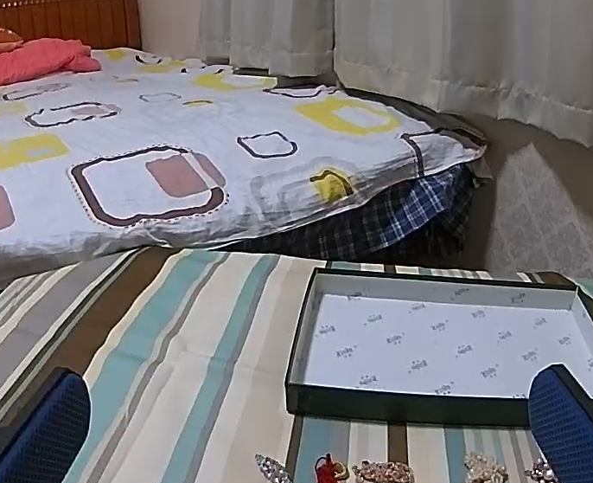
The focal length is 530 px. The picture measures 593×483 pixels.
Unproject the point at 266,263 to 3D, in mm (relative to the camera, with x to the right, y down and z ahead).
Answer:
(-41, 30, 737)

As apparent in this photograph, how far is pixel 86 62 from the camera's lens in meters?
2.07

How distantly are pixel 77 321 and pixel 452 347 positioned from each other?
0.42 metres

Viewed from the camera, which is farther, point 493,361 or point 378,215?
point 378,215

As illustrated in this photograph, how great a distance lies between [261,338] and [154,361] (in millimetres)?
117

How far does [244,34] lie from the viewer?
1.68 m

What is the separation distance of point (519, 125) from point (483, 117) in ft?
0.34

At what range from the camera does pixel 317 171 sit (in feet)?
3.38

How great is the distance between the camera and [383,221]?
1.12m

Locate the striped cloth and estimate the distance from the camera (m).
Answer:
[173,358], 0.519 m

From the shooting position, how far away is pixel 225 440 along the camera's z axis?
0.42 meters

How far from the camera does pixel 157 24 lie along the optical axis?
256.0 centimetres

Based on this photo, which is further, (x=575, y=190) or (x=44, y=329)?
(x=575, y=190)

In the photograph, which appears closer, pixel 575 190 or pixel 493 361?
pixel 493 361

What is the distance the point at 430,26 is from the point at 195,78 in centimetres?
91.8

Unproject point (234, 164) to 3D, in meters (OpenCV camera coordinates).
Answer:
(-0.118, -0.147, 1.005)

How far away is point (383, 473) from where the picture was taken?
39.0cm

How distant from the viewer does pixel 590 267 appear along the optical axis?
1093 millimetres
